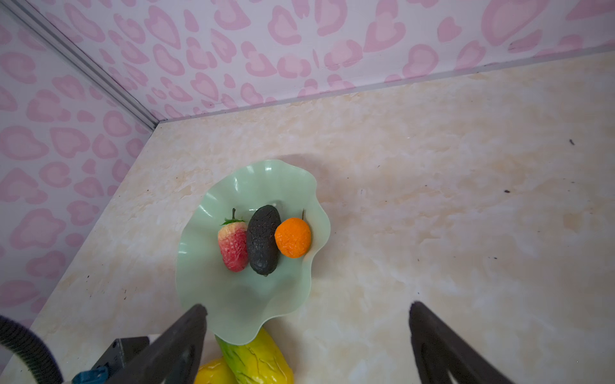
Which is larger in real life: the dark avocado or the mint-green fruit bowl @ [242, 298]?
mint-green fruit bowl
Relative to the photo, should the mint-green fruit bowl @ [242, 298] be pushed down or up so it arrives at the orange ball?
up
